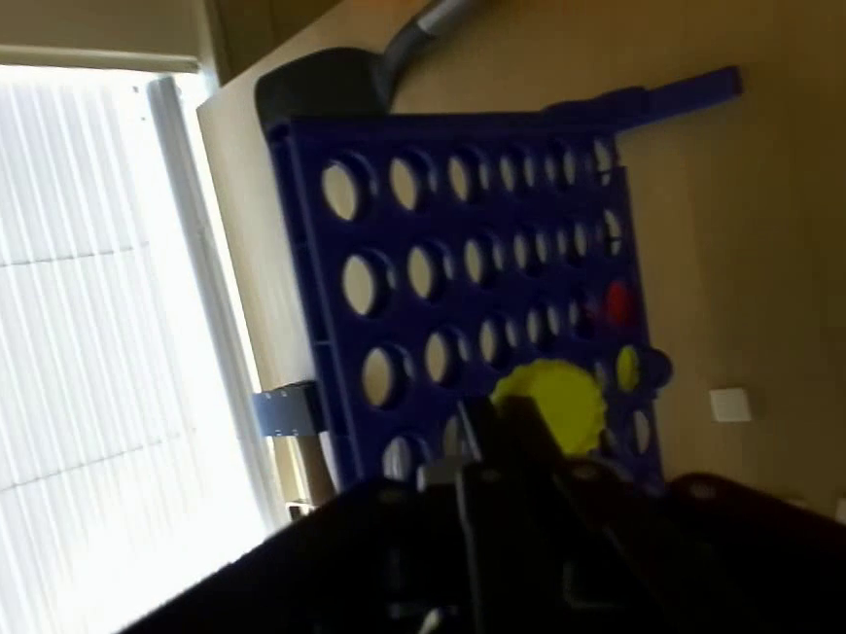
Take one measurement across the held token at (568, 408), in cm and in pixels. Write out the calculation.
Physical size ~ 2.6 cm
Endpoints: (514, 369), (602, 432)
Size in pixels = sqrt((602 - 514)**2 + (432 - 369)**2) = 108 px
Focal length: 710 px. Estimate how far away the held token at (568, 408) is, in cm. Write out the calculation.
Depth = focal length * physical size / size in pixels = 710 * 2.6 / 108 = 17.1 cm
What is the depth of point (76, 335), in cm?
70.9
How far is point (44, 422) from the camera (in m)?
0.69
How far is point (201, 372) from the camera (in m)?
0.79
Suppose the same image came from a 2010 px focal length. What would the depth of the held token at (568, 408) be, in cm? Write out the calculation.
Depth = focal length * physical size / size in pixels = 2010 * 2.6 / 108 = 48.4 cm
